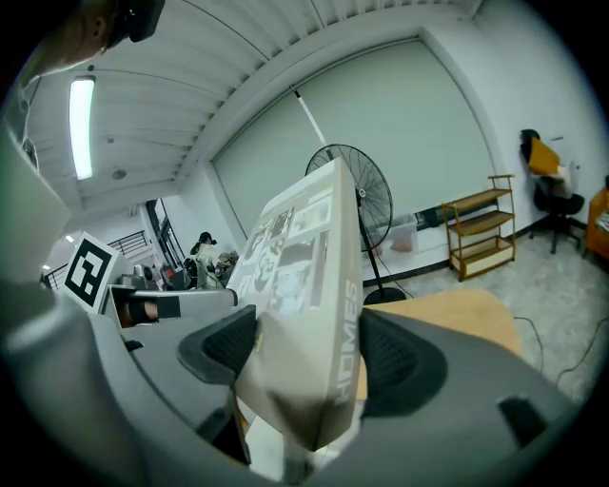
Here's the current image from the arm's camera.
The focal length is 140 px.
**Estimate depth: the point at (265,109). Report lengths in cm.**
Approx. 141 centimeters

**Of the point at (332,132) and the point at (369,124), which lies nearer to the camera?**
The point at (369,124)

**How far are the point at (431,199) and the point at (332,132) from each other? Report lengths in cm.**
Approx. 123 centimeters

**In three-dimensional space, how far apart are the point at (265,109) and the point at (169,213)? Report lengths in cm.**
Approx. 339 centimeters

**In terms of distance to the camera, which is greater: the point at (313,119) or the point at (169,213)?**
The point at (169,213)

**Tell me the distance from the camera to the point at (431,199). Report lengths in cm.**
Approx. 114 centimeters

**Need depth of the point at (311,150) from the camera. Report lengths in cm.**
Approx. 145 centimeters

**In three-dimensional space, how far apart are the point at (313,119) and the point at (311,150)? Report lengths in cm.**
Approx. 36 centimeters

